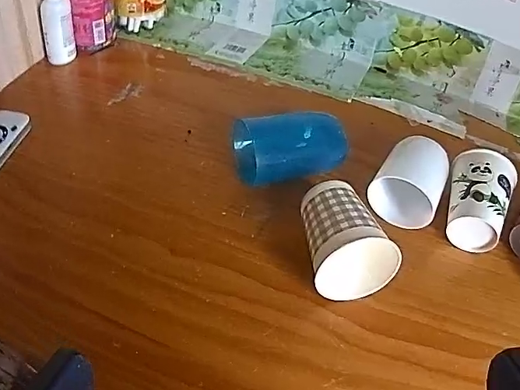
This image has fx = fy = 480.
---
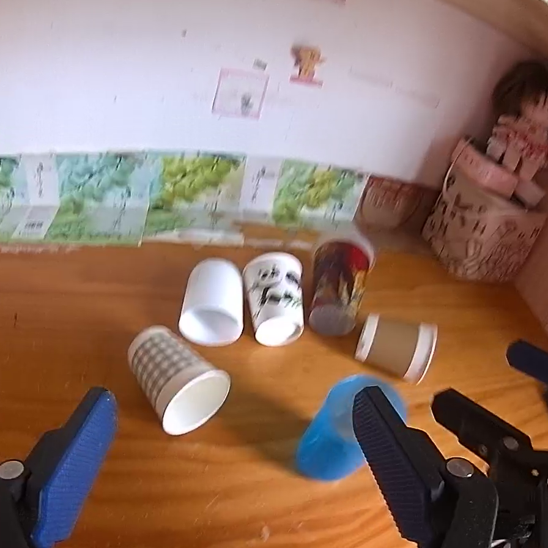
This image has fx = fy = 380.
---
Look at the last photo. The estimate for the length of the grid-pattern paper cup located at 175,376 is 10.0cm.
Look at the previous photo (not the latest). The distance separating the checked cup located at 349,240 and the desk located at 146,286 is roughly 16.6cm.
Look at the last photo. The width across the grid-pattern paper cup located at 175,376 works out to 6.1cm.
